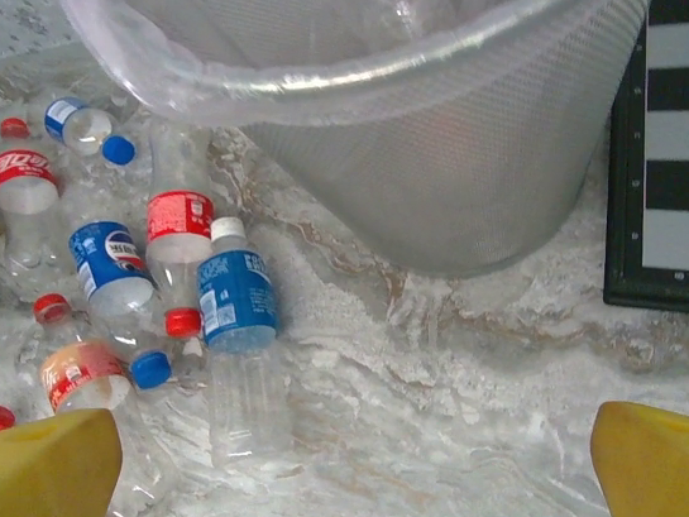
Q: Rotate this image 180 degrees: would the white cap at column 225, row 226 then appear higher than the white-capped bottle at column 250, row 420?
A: no
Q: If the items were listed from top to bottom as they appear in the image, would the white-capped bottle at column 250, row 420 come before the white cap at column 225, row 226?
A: no
